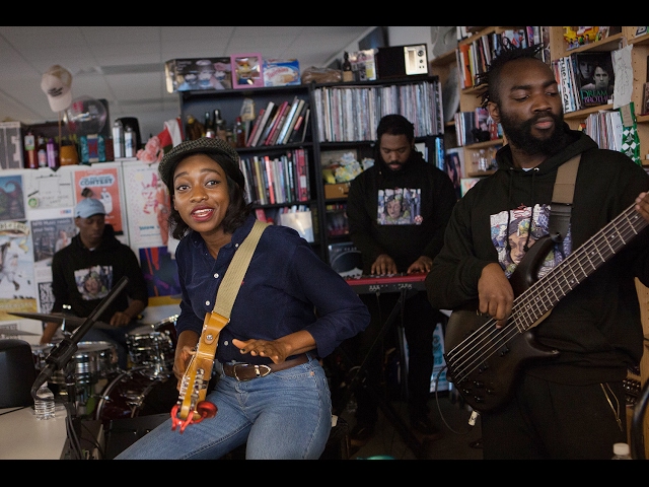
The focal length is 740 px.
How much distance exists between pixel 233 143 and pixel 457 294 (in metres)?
3.39

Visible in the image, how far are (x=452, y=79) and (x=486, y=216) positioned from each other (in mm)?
3502

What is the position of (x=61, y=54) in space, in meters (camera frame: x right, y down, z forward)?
(-2.86, -2.06, 8.05)

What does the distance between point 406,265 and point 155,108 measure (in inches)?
373

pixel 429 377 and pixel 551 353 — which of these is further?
pixel 429 377

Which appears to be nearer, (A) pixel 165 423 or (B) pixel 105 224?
(A) pixel 165 423

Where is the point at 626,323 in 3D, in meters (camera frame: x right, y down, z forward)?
(0.88, 0.23, 2.17)

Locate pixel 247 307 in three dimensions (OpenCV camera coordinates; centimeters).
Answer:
(-23, 20, 227)

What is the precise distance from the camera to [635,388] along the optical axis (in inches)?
136

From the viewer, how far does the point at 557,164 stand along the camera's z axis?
2283 mm

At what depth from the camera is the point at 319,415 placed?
7.13 ft

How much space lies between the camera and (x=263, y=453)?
201 cm

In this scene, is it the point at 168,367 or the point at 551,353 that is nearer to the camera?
the point at 551,353

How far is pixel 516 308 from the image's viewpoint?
2.30 meters

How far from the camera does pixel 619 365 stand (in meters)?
2.14

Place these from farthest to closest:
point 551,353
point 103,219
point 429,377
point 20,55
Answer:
point 20,55, point 103,219, point 429,377, point 551,353

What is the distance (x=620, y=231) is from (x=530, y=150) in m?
0.45

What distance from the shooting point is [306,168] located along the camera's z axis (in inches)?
217

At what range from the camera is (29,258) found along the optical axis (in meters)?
5.67

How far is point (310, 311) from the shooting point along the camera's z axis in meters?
2.39

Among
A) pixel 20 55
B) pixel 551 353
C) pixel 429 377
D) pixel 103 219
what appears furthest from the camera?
pixel 20 55

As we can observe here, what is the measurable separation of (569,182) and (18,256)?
461 cm

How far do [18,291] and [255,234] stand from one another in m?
3.96
